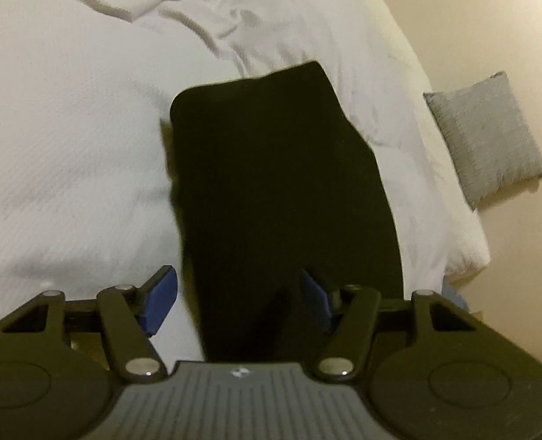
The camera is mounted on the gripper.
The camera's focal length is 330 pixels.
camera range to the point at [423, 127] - 94 cm
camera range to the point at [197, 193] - 17 cm
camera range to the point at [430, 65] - 108 cm
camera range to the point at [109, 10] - 19 cm
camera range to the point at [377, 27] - 101 cm
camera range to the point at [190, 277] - 17 cm
